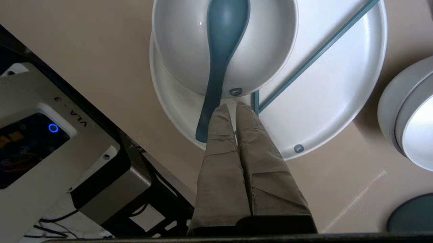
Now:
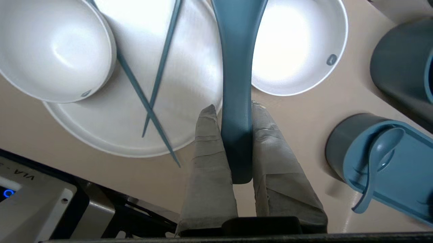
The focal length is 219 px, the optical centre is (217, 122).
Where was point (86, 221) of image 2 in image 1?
[120, 184]
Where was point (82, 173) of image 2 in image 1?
[148, 147]
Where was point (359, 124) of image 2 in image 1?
out of view
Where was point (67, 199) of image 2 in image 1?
[109, 156]
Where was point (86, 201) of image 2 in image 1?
[128, 166]
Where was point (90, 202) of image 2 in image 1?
[131, 168]
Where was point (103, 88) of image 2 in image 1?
hidden
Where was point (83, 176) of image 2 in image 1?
[146, 150]
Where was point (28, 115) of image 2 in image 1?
[120, 69]
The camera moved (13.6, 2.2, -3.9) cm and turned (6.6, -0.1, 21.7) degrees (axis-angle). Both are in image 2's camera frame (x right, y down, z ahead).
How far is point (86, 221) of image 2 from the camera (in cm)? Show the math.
Match in image 1: (120, 184)
Lens distortion: small
With the camera's turn undone = (120, 184) rotated by (-6.6, 0.1, -21.7) degrees = (152, 245)
Parallax in x = 152 - 86 = 66 px
Pixels from centre = 152 - 217 = -65 px
Depth = (focal length · move right - pixels from centre · move ahead) / parallax = (219 · 13.6 - (-65) · (-3.9)) / 66 = (2978.4 - 253.5) / 66 = 2724.9 / 66 = 41.3 cm
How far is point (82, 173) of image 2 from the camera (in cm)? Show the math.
Match in image 1: (148, 147)
Lens distortion: small
With the camera's turn undone = (148, 147) rotated by (-6.6, 0.1, -21.7) degrees = (166, 197)
Parallax in x = 166 - 82 = 84 px
Pixels from centre = 166 - 217 = -51 px
Depth = (focal length · move right - pixels from centre · move ahead) / parallax = (219 · 13.6 - (-51) · (-3.9)) / 84 = (2978.4 - 198.9) / 84 = 2779.5 / 84 = 33.1 cm
